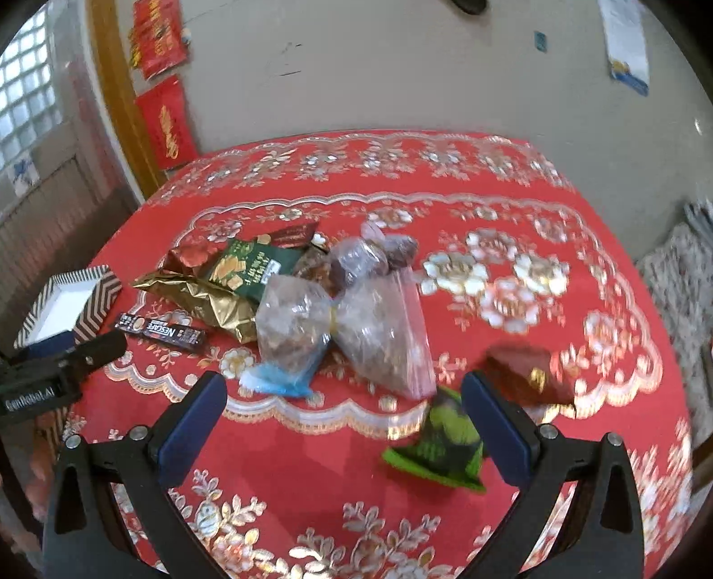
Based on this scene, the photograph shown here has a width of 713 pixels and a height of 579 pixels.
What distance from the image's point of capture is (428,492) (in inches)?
4.96

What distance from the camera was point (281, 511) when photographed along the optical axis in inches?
4.79

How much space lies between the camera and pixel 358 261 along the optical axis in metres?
0.199

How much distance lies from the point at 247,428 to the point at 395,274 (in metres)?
0.155

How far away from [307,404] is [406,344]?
0.248 ft

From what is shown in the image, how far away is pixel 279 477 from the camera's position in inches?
5.40

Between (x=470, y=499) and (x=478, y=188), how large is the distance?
35.6cm

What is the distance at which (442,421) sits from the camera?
0.132 m

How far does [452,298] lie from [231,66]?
2.171ft

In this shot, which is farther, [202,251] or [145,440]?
[202,251]

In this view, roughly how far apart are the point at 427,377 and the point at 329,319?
0.077m

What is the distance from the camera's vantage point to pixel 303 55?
0.424 m

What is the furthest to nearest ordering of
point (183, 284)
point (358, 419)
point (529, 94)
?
point (529, 94) → point (183, 284) → point (358, 419)

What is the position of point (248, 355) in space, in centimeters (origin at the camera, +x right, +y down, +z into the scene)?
(-8.3, 5.1, 19.8)

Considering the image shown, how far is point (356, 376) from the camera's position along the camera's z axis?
0.598 ft

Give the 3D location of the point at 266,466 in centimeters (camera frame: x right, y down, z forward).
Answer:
(-5.5, 11.1, 14.2)

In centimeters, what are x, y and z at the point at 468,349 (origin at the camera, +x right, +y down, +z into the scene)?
(8.1, 4.3, 18.7)

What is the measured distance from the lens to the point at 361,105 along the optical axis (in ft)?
1.663

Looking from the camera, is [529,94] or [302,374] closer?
[302,374]

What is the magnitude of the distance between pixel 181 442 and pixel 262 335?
9.4cm

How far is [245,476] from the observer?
0.136 m

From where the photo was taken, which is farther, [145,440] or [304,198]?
[304,198]

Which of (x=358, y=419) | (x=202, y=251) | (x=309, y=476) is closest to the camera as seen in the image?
(x=309, y=476)
